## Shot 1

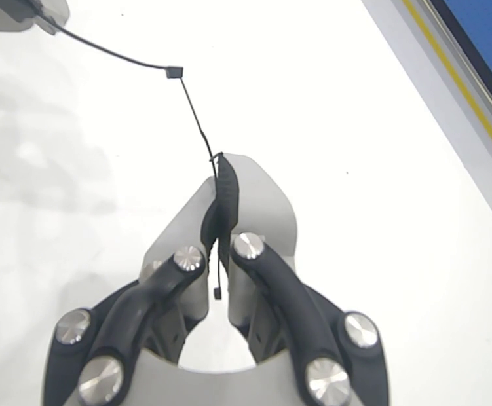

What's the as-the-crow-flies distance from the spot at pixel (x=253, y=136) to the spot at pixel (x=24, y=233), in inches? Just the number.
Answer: 8.1
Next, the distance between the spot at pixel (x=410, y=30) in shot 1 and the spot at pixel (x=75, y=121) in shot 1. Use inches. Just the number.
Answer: 98.9
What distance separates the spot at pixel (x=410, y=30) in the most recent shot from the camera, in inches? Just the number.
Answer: 81.0
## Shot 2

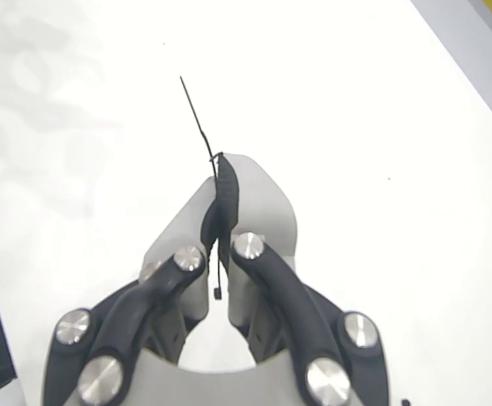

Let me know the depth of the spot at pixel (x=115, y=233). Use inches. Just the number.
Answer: 8.9
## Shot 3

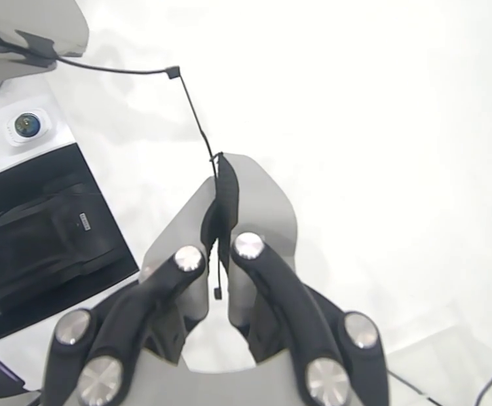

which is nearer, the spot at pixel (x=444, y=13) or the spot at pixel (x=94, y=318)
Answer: spot at pixel (x=94, y=318)
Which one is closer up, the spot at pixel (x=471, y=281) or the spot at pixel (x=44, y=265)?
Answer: spot at pixel (x=471, y=281)
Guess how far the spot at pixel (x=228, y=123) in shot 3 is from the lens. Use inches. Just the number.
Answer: 9.6
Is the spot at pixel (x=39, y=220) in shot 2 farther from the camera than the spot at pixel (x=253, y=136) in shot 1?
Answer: no
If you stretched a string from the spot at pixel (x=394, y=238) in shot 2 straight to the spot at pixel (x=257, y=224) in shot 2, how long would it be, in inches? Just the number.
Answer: 10.7
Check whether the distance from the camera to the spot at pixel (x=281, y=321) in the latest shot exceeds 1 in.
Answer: yes
